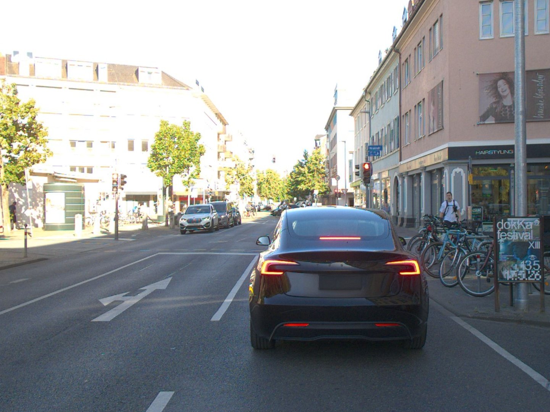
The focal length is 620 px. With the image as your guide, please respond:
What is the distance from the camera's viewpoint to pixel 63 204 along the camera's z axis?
37097 mm

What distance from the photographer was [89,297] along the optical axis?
1052 cm

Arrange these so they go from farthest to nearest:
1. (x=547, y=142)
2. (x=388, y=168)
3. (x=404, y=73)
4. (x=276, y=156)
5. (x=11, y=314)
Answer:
(x=276, y=156) > (x=388, y=168) > (x=404, y=73) > (x=547, y=142) > (x=11, y=314)

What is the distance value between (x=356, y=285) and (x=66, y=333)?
12.3 ft

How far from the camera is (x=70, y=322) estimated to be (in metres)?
8.14

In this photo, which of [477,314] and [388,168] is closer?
[477,314]

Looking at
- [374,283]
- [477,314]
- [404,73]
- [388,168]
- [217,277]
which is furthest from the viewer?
[388,168]

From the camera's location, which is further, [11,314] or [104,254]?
[104,254]

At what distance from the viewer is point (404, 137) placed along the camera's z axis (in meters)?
38.6

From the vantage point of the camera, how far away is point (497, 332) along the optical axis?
7120 millimetres

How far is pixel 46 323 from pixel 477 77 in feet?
74.8

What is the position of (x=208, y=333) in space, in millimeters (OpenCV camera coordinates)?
(-776, 1444, 7378)

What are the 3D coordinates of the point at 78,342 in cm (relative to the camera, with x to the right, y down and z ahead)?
(-219, 146, 710)

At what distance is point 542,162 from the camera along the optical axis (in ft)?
84.4

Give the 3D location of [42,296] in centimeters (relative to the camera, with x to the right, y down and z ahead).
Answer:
(-397, 149, 1092)

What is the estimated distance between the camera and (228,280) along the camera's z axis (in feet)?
40.5

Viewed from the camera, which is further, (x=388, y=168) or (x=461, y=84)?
(x=388, y=168)

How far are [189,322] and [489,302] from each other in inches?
178

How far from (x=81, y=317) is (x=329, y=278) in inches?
170

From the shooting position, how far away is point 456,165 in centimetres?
2681

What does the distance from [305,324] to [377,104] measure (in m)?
46.7

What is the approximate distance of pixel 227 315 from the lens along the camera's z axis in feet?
28.0

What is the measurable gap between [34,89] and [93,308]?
7584cm
